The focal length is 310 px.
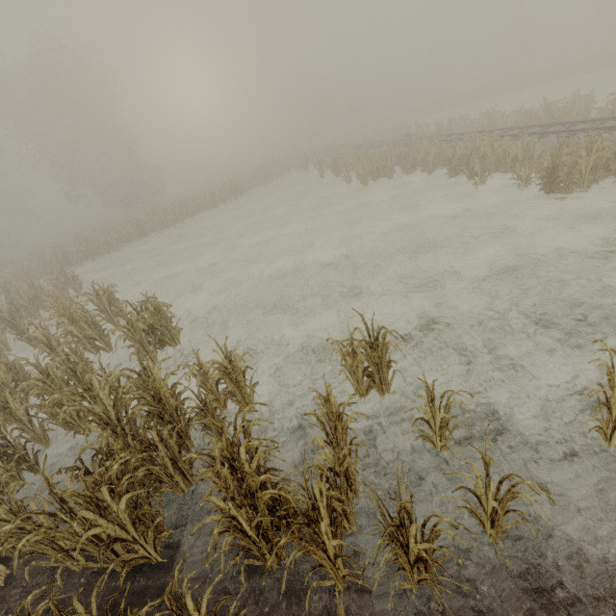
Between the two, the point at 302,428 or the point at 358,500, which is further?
the point at 302,428

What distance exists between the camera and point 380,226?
44.7 ft

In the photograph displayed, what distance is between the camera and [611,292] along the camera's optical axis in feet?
20.6

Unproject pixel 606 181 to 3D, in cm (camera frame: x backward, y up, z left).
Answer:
(-1068, 439, -1036)

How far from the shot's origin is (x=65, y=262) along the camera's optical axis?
24.6 meters

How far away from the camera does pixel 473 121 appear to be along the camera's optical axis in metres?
24.5

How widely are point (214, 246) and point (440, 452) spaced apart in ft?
55.8

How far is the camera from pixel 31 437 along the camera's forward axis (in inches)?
267

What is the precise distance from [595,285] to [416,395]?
484cm

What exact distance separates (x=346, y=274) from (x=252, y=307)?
338 centimetres

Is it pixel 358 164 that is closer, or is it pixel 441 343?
pixel 441 343

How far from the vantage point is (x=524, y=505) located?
143 inches

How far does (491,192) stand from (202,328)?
1314cm

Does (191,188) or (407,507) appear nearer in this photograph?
(407,507)

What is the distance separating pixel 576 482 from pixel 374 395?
2.86m

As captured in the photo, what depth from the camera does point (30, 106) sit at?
1313 inches

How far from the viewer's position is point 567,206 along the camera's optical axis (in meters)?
10.2

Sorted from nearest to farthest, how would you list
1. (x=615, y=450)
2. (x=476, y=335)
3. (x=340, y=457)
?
1. (x=340, y=457)
2. (x=615, y=450)
3. (x=476, y=335)

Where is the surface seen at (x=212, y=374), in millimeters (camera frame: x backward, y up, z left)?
(-5836, -1267, 1815)

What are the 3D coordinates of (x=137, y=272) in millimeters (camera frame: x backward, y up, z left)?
(-18203, 2076, 10097)

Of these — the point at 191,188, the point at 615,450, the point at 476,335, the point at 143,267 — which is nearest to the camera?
the point at 615,450

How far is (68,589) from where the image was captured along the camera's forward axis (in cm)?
423
